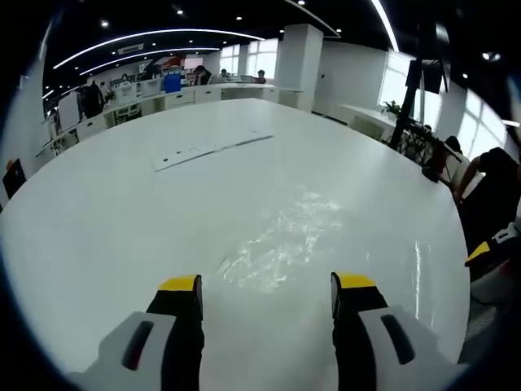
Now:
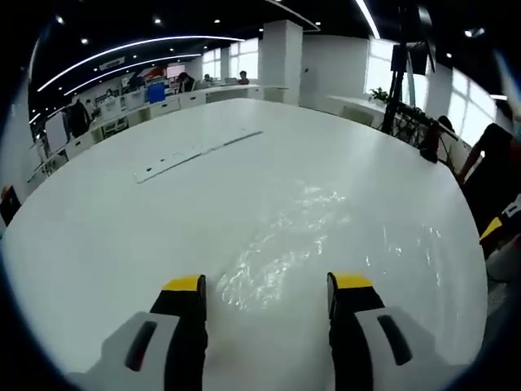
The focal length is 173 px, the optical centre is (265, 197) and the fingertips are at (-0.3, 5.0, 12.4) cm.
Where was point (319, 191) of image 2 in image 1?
[320, 197]
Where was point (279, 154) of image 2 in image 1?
[287, 159]
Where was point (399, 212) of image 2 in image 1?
[394, 226]
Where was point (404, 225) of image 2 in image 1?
[397, 239]
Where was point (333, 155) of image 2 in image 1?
[338, 166]
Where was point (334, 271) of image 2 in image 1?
[337, 271]
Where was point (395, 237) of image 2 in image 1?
[386, 249]
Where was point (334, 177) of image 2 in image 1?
[337, 185]
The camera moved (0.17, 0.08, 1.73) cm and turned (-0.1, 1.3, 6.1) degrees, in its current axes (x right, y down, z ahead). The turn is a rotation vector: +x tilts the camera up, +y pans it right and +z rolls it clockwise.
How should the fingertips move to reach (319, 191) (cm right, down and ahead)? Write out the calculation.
Same point in image 1: (320, 197)
Lens distortion: small
Corrected for the turn = (320, 197) rotated by (0.1, -1.3, -6.1) degrees = (315, 191)
Shift in x = 315 - 319 = -4 px, too small to triangulate
Depth ≈ 22.4 cm
Right of the camera ≈ 7.3 cm
Down from the camera ≈ -0.8 cm
From the fingertips = (right, down, depth) - fingertips = (7.3, -0.8, 22.4) - (-0.3, 5.0, 12.4) = (7.6, -5.8, 10.0) cm
Would closing now pinch that exact spot? no
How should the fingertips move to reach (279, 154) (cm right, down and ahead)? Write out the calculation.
Same point in image 1: (287, 159)
Lens distortion: small
Corrected for the turn = (287, 159) rotated by (0.1, -1.3, -6.1) degrees = (279, 157)
Shift in y = 157 - 154 = 3 px, too small to triangulate
Depth ≈ 30.6 cm
Right of the camera ≈ 2.6 cm
Down from the camera ≈ -7.7 cm
From the fingertips = (right, down, depth) - fingertips = (2.6, -7.7, 30.6) - (-0.3, 5.0, 12.4) = (2.9, -12.7, 18.2) cm
Would closing now pinch that exact spot? no
